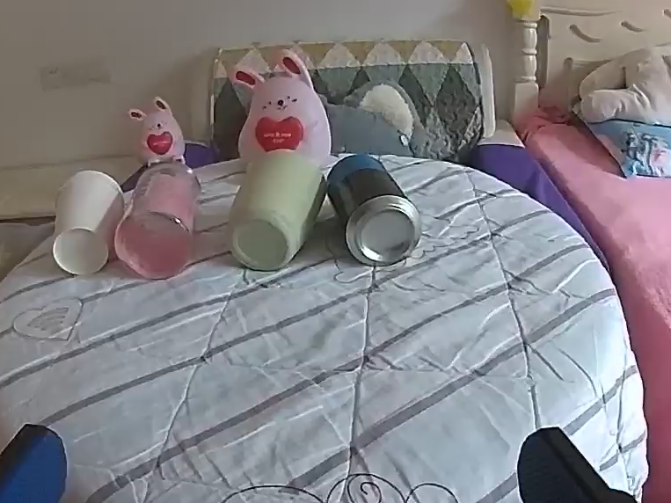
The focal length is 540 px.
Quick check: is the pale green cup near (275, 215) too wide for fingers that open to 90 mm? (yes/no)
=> no
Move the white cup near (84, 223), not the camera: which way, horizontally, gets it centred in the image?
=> right
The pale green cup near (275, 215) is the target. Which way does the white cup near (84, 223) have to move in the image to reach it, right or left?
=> right
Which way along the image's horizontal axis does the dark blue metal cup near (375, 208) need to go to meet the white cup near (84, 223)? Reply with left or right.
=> left
